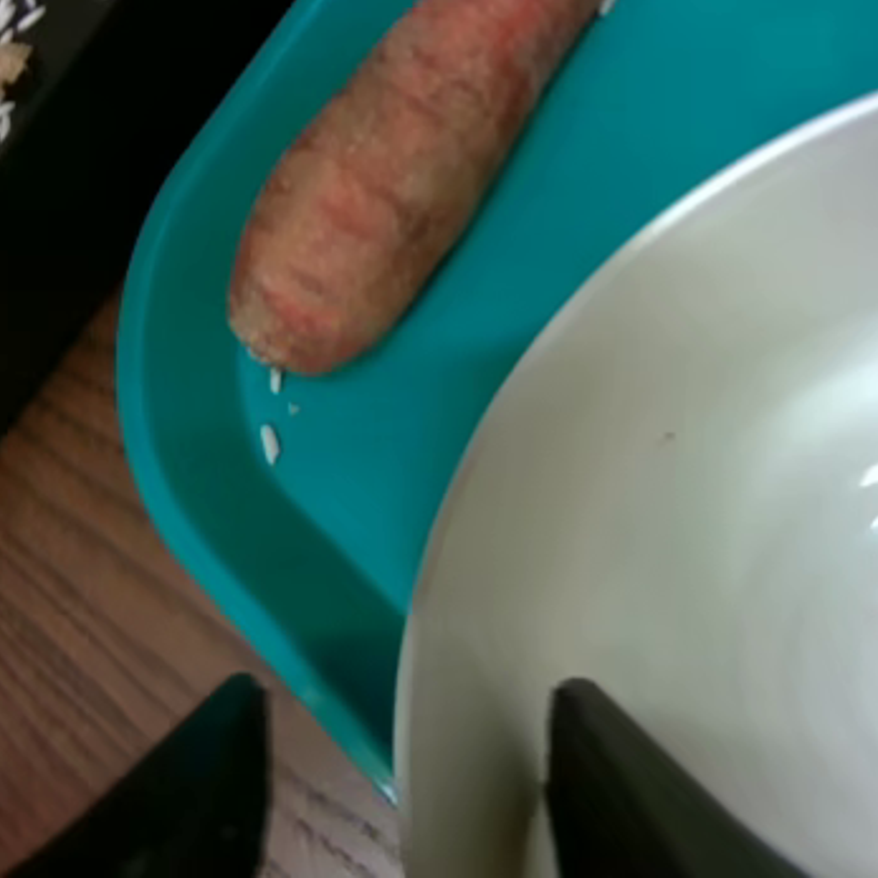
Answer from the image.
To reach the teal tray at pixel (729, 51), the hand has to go right.
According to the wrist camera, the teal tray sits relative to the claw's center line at 0.07 m up.
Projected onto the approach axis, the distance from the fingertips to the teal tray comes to 0.06 m.
